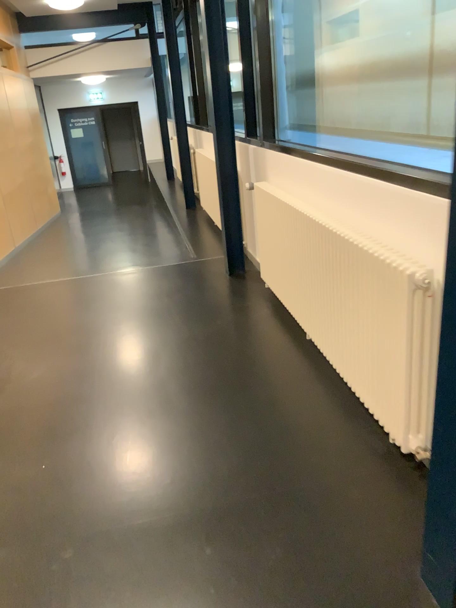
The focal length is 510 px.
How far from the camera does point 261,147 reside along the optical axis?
3805 mm

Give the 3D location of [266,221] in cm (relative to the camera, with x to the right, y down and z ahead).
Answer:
(28, -55, 364)

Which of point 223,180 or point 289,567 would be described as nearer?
point 289,567

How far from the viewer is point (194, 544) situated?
176 cm

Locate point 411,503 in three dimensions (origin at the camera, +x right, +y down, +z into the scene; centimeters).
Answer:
(67, 75, 185)

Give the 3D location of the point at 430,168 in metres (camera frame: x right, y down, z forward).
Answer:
(0.76, -0.48, 1.89)

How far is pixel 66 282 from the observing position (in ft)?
15.3

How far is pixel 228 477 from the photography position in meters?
2.06

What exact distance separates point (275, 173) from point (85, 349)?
5.70ft

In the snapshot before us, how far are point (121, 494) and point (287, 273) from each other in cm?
174

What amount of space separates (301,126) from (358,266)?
2231mm

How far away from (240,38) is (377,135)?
7.00 ft

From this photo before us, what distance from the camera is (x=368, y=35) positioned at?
97.3 inches

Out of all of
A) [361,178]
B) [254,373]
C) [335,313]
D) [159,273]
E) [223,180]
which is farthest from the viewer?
[159,273]

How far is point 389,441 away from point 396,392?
0.31m

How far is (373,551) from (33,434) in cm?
163

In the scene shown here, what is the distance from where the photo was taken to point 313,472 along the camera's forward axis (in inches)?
80.2

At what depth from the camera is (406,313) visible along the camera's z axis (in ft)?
5.86

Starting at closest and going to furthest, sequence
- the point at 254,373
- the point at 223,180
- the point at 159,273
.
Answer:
the point at 254,373 → the point at 223,180 → the point at 159,273

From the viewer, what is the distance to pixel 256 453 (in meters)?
2.18

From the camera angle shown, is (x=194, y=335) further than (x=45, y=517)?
Yes

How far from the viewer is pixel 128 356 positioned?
3162 mm

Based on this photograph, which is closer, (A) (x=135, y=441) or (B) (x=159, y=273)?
(A) (x=135, y=441)
